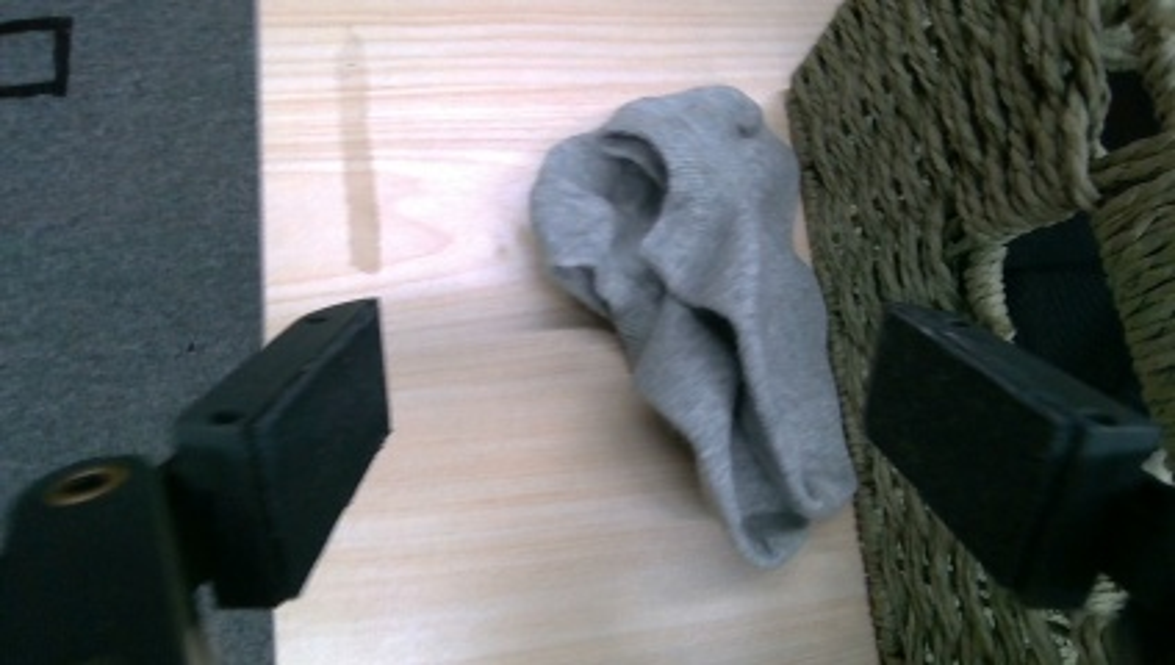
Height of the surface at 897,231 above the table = 46 millimetres
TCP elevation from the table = 88 millimetres
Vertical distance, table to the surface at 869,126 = 43 millimetres
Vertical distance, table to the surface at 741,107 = 19 millimetres
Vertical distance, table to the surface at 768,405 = 27 millimetres
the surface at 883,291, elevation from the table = 35 millimetres
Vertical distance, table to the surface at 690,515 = 0 millimetres
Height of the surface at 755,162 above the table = 17 millimetres
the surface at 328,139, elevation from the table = 0 millimetres
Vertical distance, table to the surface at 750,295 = 36 millimetres
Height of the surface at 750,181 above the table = 21 millimetres
